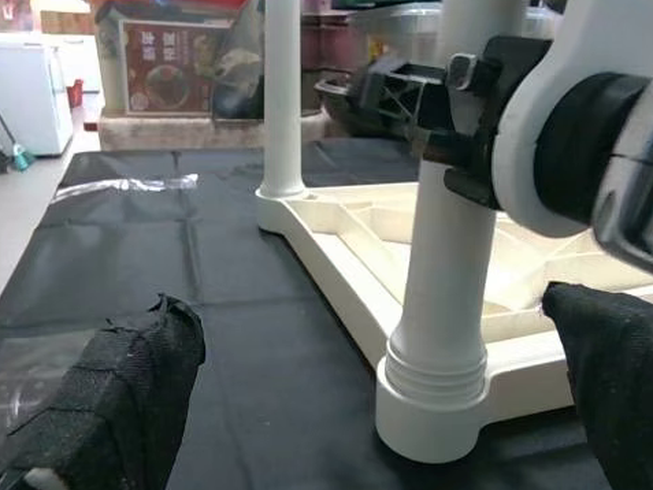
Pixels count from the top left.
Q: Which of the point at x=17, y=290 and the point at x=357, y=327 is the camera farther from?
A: Between the point at x=17, y=290 and the point at x=357, y=327, the more distant from the lens is the point at x=17, y=290.
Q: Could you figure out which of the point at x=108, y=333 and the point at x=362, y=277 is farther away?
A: Ranking the point at x=108, y=333 and the point at x=362, y=277 by depth, the farther comes out as the point at x=362, y=277.
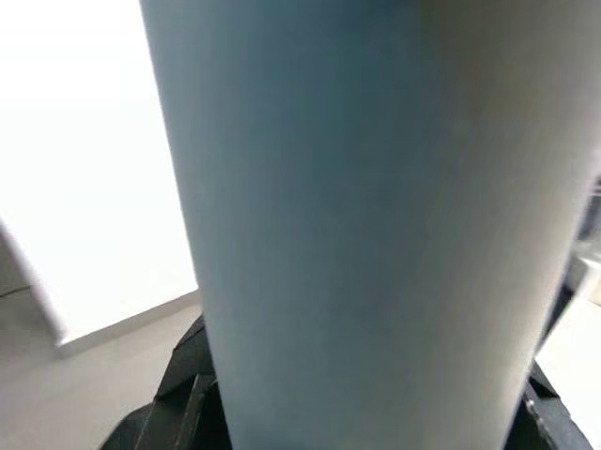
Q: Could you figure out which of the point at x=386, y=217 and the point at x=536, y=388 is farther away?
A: Ranking the point at x=386, y=217 and the point at x=536, y=388 by depth, the farther comes out as the point at x=536, y=388.
